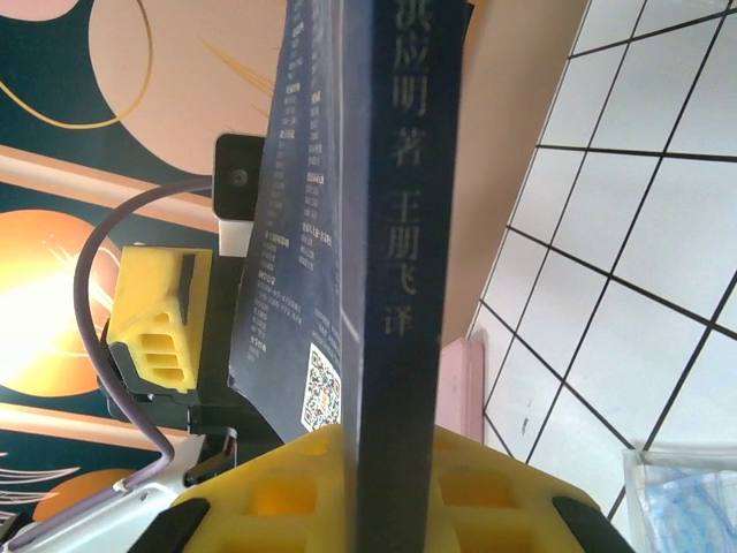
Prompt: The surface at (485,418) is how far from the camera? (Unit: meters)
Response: About 0.513 meters.

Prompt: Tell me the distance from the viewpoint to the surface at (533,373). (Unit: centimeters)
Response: About 44.5 centimeters.

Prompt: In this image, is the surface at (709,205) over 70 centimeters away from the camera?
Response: No.

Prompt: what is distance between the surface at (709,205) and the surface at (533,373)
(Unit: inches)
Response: About 8.4 inches.

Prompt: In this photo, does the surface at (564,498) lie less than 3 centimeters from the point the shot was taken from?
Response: No.

